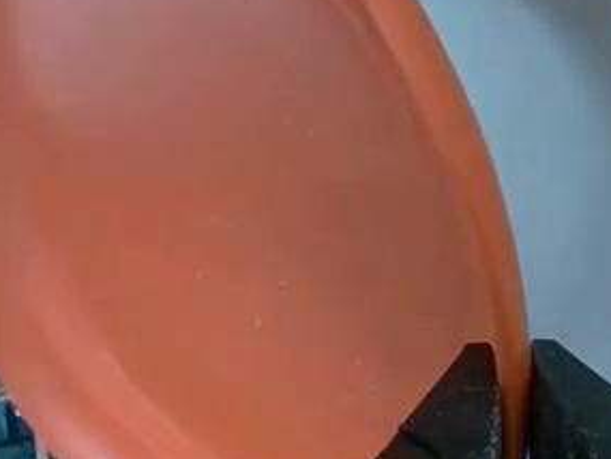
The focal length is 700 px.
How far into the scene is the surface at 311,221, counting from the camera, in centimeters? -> 13.5 cm
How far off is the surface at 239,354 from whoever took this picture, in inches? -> 6.3 in
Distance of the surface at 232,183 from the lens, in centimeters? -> 14.6 cm
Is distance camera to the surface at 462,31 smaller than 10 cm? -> no
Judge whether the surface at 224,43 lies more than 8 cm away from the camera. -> yes
